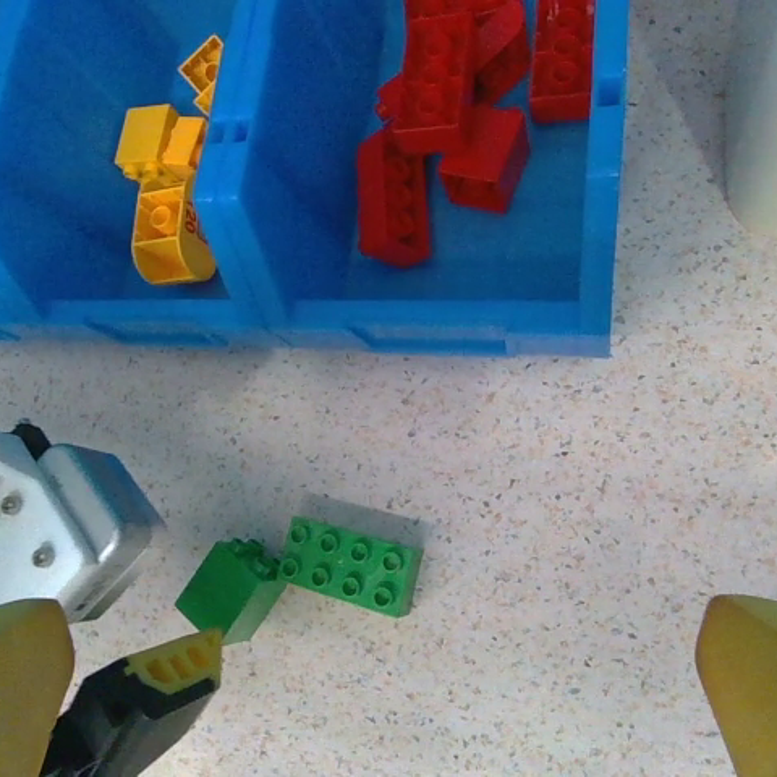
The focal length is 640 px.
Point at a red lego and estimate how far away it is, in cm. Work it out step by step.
Position in the image: (479, 177)
Edges: (466, 206), (505, 108)
Apparent span = √((505 - 466)² + (206 - 108)²) = 105 px
True span ≈ 5.0 cm
Distance = focal length · true span / apparent span = 640 · 5.0 / 105 = 30.5 cm
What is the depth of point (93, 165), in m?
0.374
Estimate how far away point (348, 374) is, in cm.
33.9
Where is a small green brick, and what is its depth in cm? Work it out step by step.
Position in the image: (335, 562)
Edges: (285, 549), (415, 585)
Apparent span = √((415 - 285)² + (585 - 549)²) = 135 px
True span ≈ 6.4 cm
Distance = focal length · true span / apparent span = 640 · 6.4 / 135 = 30.3 cm
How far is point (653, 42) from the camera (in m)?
0.327
